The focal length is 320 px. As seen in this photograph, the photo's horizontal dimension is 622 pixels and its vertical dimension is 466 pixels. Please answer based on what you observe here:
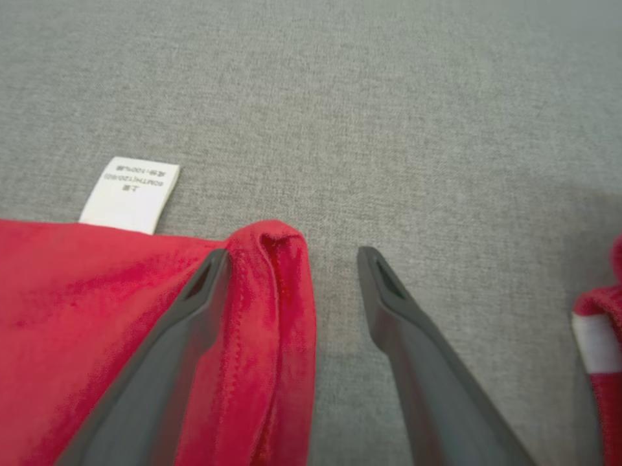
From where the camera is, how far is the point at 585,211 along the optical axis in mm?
140

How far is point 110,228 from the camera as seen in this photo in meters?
0.107

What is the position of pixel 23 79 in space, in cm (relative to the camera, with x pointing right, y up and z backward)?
(-13.6, 7.3, -13.4)

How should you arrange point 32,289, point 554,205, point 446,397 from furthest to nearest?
point 554,205, point 32,289, point 446,397

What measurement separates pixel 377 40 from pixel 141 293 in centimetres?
17.2

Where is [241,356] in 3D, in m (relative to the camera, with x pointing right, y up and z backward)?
(-0.021, -0.038, -0.095)

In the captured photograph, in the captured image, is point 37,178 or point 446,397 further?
point 37,178

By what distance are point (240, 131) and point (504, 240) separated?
11.4 cm

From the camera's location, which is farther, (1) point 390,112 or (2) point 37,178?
(1) point 390,112

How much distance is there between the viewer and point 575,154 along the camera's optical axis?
154 millimetres

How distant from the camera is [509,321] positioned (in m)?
0.117

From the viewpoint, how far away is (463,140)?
0.487ft

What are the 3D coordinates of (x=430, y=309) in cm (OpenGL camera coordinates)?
(4.1, -2.6, -11.4)

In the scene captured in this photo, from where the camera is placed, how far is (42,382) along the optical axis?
0.086 metres

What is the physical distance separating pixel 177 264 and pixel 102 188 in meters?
0.045

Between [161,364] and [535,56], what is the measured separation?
0.238 m

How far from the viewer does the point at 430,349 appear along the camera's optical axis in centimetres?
7.2

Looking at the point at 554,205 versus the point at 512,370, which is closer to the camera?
the point at 512,370

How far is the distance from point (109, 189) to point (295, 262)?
76 millimetres

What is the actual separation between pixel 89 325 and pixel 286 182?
0.278 ft

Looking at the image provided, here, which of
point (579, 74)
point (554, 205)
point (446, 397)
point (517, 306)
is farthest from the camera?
point (579, 74)

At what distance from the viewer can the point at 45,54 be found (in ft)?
0.470

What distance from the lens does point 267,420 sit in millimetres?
90
